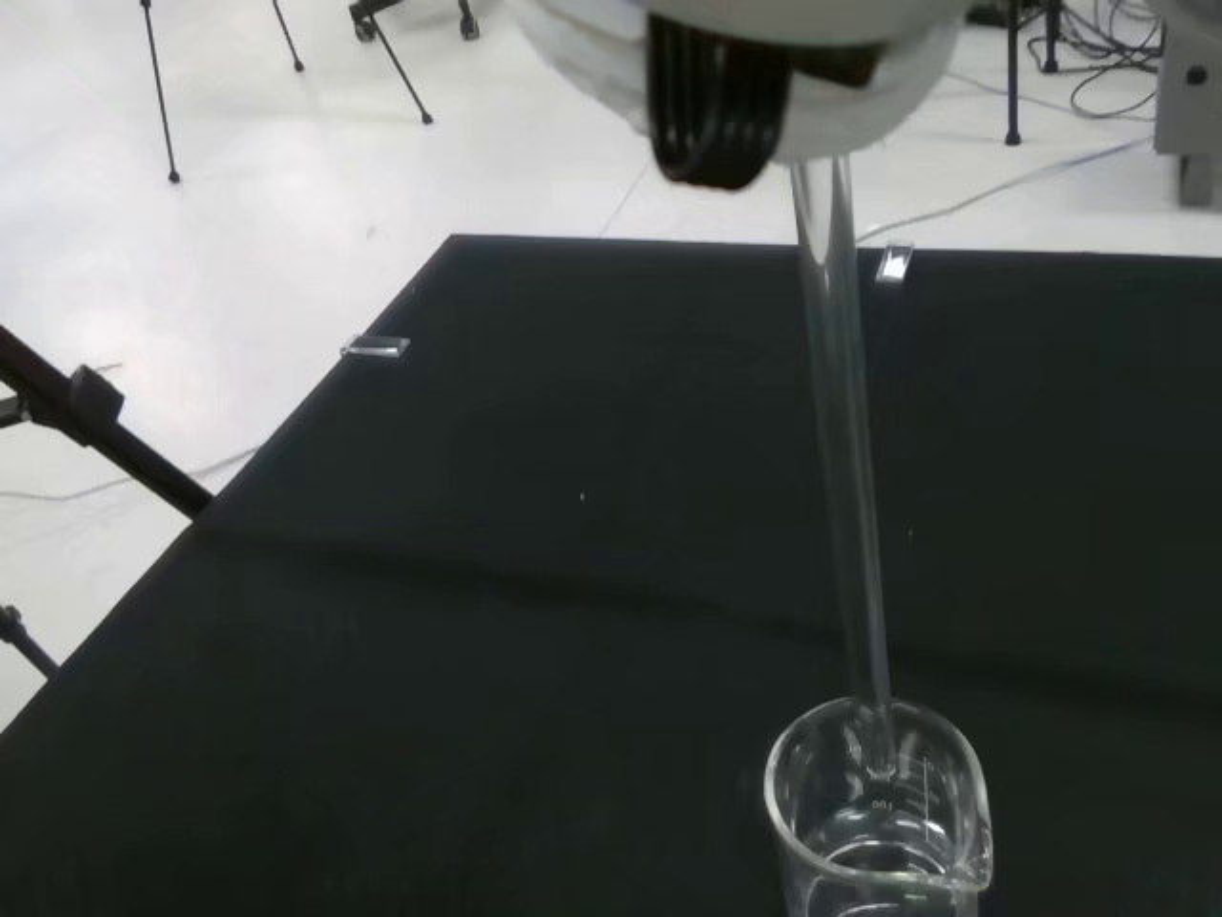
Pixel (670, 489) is 0.0 cm above the table.
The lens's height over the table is 41.8 cm.
